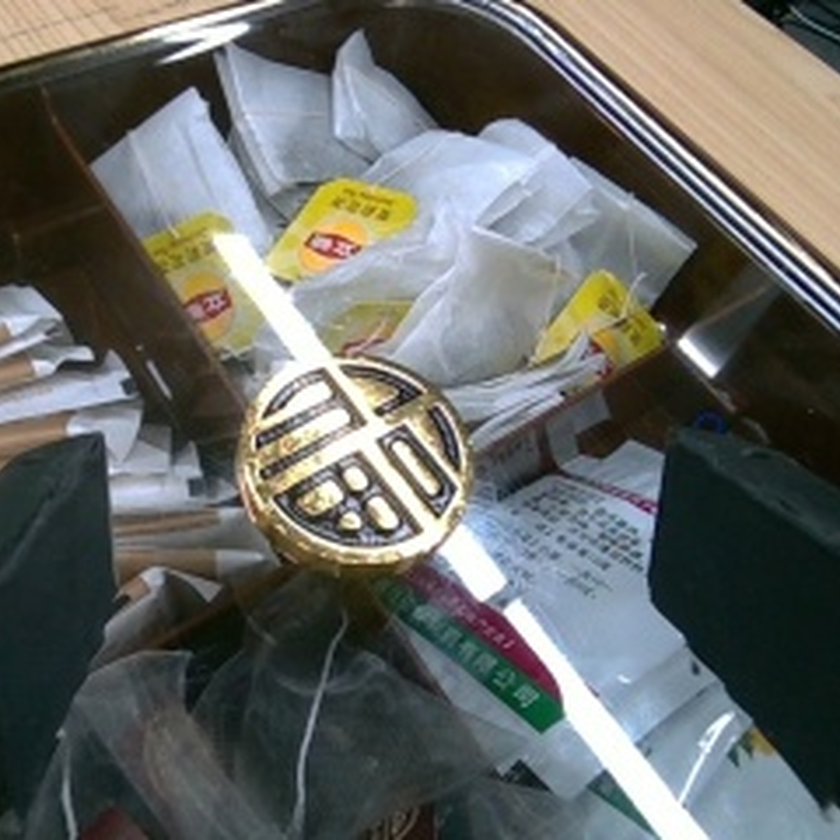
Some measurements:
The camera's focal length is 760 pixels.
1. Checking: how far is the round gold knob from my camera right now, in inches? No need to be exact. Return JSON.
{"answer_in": 4}
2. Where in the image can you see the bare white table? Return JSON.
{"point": null}
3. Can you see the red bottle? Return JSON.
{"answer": false}
